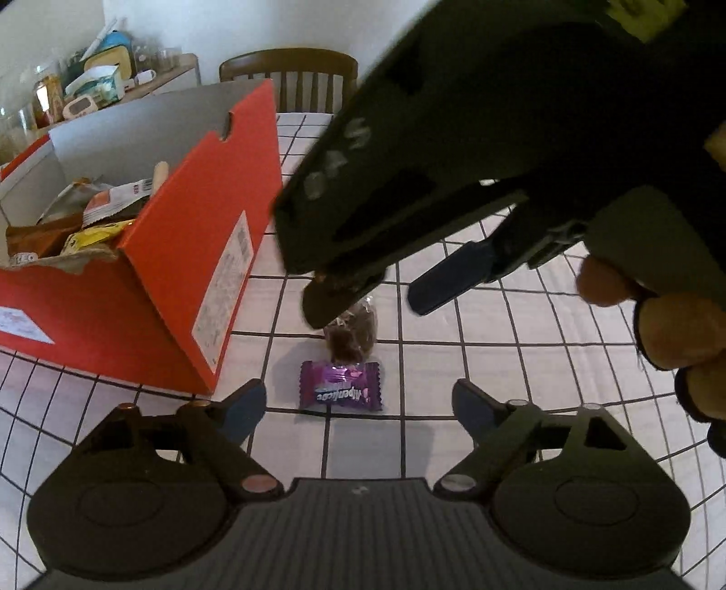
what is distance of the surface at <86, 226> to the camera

18.0 cm

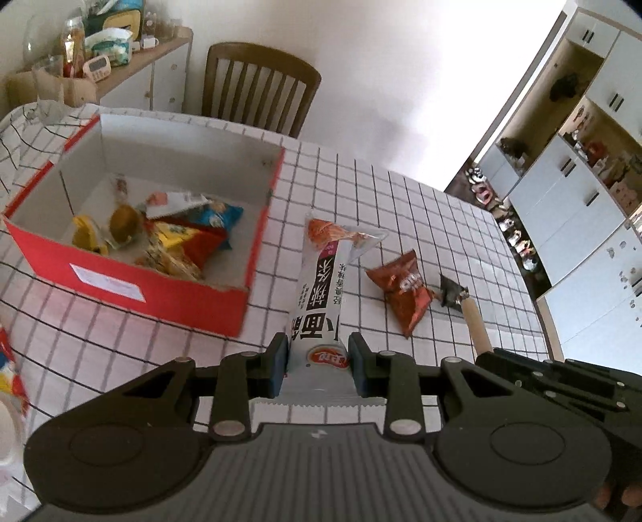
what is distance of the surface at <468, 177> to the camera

247.8 cm

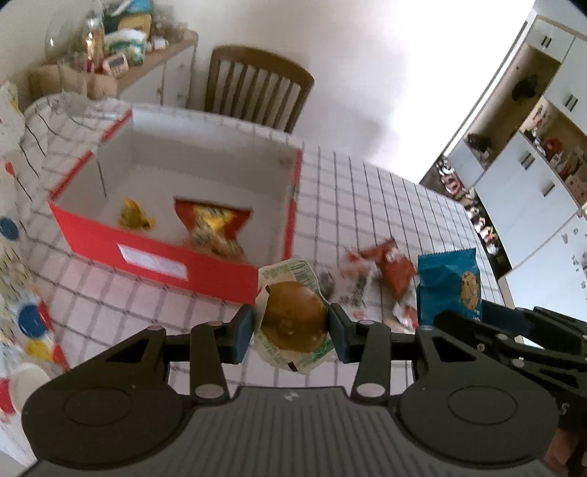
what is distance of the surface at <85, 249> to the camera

26.6 cm

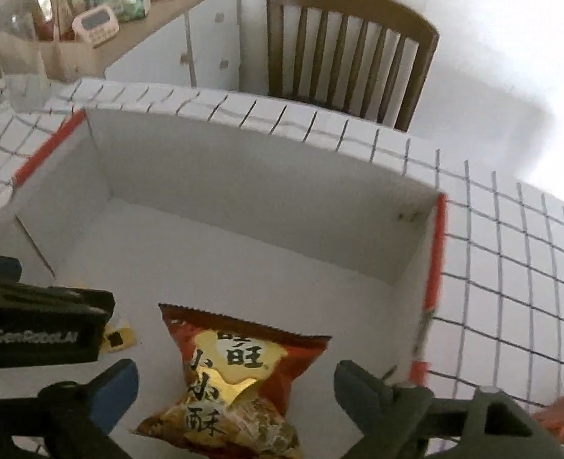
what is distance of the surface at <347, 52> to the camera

91.9 cm

